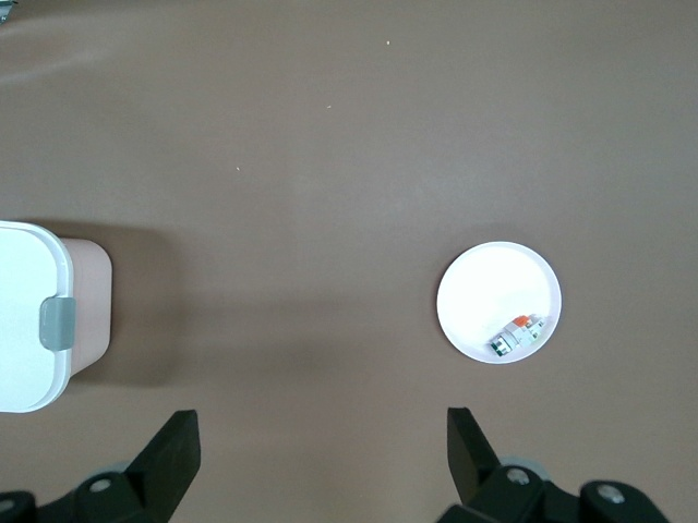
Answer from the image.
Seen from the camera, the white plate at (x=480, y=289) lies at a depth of 0.640 m.
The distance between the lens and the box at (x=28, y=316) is 0.509 m.
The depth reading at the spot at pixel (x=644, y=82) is 0.618 m.
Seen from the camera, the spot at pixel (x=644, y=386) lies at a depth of 0.645 m.
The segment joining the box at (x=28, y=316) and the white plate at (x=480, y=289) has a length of 0.603 m.
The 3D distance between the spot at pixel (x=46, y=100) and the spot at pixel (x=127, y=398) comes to 0.484 m.
